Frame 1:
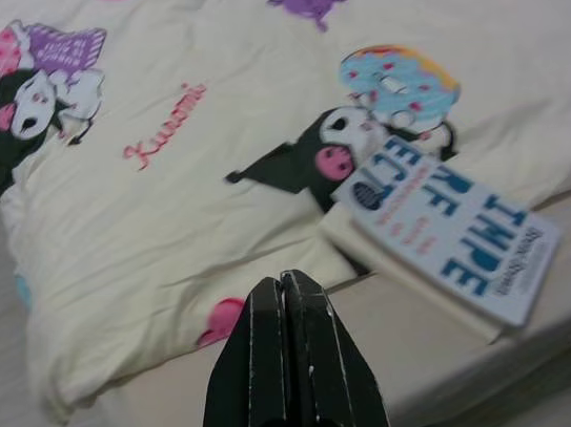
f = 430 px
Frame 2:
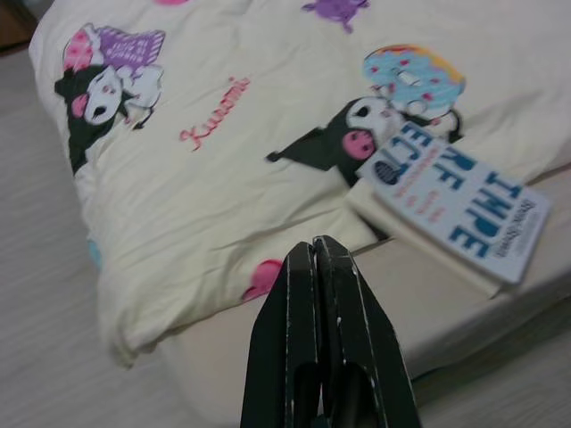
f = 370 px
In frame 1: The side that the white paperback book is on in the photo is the right.
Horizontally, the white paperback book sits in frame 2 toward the right.
